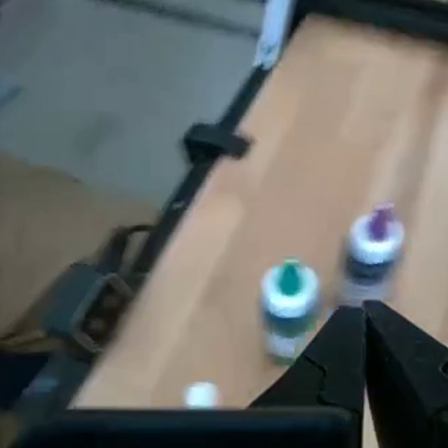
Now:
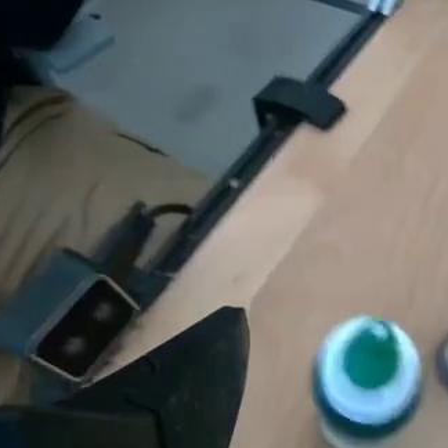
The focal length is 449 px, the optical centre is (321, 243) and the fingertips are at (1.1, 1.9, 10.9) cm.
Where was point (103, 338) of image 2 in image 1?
[111, 319]
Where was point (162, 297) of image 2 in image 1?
[142, 290]
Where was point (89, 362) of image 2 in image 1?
[105, 337]
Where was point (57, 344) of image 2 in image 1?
[86, 325]
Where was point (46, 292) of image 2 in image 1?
[74, 290]
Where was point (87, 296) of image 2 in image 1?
[103, 290]
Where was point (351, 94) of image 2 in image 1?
[255, 130]
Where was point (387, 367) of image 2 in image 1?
[299, 278]
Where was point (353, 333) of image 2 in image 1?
[279, 266]
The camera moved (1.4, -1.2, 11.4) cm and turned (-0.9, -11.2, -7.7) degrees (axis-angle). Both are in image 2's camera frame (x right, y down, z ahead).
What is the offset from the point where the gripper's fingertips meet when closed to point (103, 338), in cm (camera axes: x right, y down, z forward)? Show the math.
Same point in image 1: (111, 319)
Lens distortion: small
Without the rotation = (111, 319) rotated by (0.9, 11.2, 7.7) degrees = (203, 286)
Disparity in x = 203 - 103 = 100 px
Pixels from centre = 203 - 321 = -118 px
Depth = (focal length × move right - pixels from centre × move ahead) / disparity = (449 × 1.4 - (-118) × 11.4) / 100 = (628.6 - (-1345.2)) / 100 = 1973.8 / 100 = 19.7 cm
Right of the camera = (x - centre x) × depth / focal length = (103 - 321) × 19.7 / 449 = -9.6 cm
Down from the camera = (y - centre y) × depth / focal length = (338 - 243) × 19.7 / 449 = 4.2 cm
From the fingertips = (right, down, depth) - fingertips = (-9.6, 4.2, 19.7) - (1.1, 1.9, 10.9) = (-10.7, 2.3, 8.8) cm
Would closing now pinch that exact spot? no
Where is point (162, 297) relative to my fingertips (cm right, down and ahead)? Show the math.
Same point in image 1: (142, 290)
Lens distortion: small
Without the rotation = (142, 290) rotated by (0.9, 11.2, 7.7) degrees = (234, 263)
Disparity in x = 234 - 162 = 72 px
Pixels from centre = 234 - 321 = -87 px
Depth = (focal length × move right - pixels from centre × move ahead) / disparity = (449 × 1.4 - (-87) × 11.4) / 72 = (628.6 - (-991.8)) / 72 = 1620.4 / 72 = 22.5 cm
Right of the camera = (x - centre x) × depth / focal length = (162 - 321) × 22.5 / 449 = -8.0 cm
Down from the camera = (y - centre y) × depth / focal length = (297 - 243) × 22.5 / 449 = 2.7 cm
From the fingertips = (right, down, depth) - fingertips = (-8.0, 2.7, 22.5) - (1.1, 1.9, 10.9) = (-9.1, 0.8, 11.6) cm
Would closing now pinch that exact spot? no
